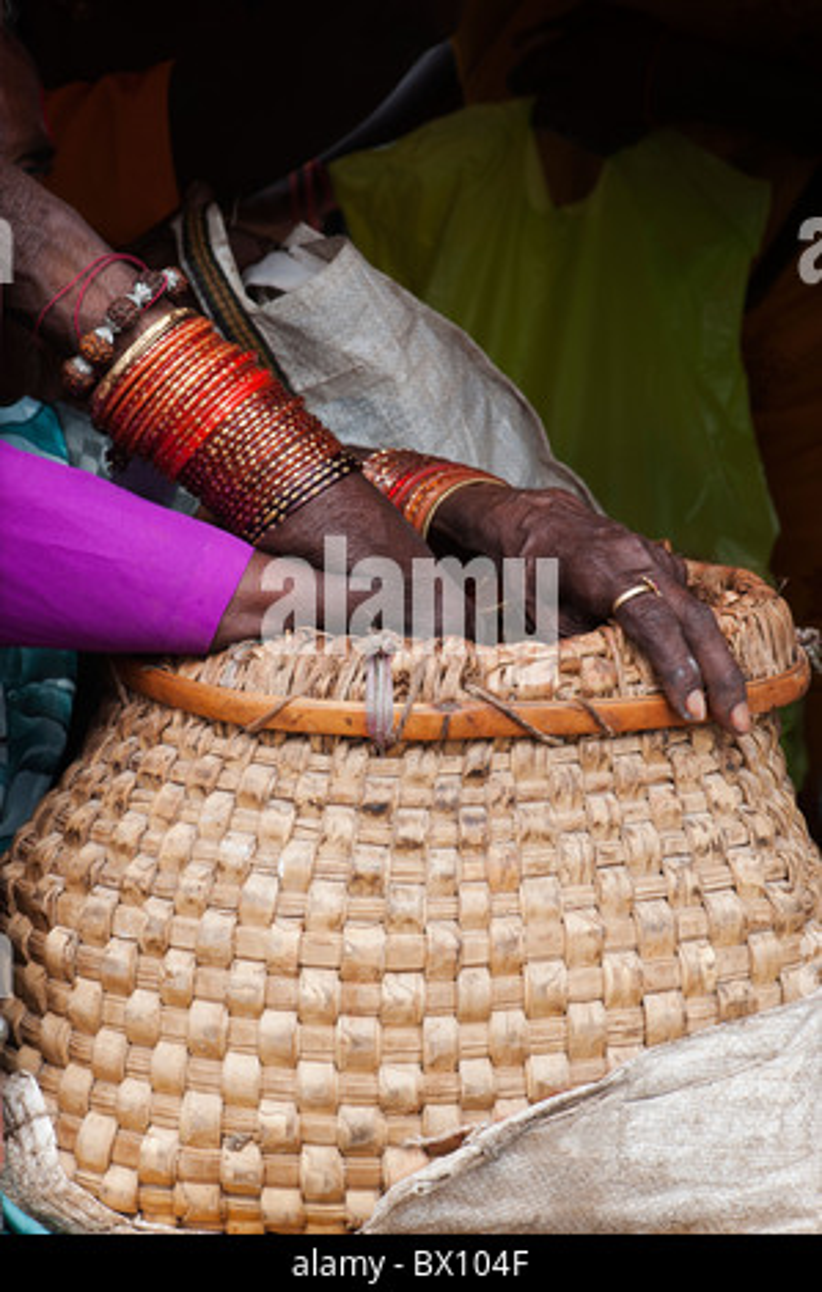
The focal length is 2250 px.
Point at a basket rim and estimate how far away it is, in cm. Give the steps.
Position in the image: (438, 716)
Endpoints: (119, 677), (795, 699)
Size in pixels = √((795 − 119)² + (699 − 677)²) = 676 px
Actual size ≈ 29.3 cm
Depth = focal length × actual size ÷ size in pixels = 2250 × 29.3 ÷ 676 = 97.5 cm
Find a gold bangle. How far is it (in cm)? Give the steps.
Position in the image: (138, 353)
Endpoints: (94, 397), (193, 312)
Size in pixels = √((193 − 94)² + (397 − 312)²) = 130 px
Actual size ≈ 6.2 cm
Depth = focal length × actual size ÷ size in pixels = 2250 × 6.2 ÷ 130 = 107.3 cm
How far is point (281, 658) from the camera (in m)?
0.985
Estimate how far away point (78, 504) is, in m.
1.008
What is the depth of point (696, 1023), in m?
0.976
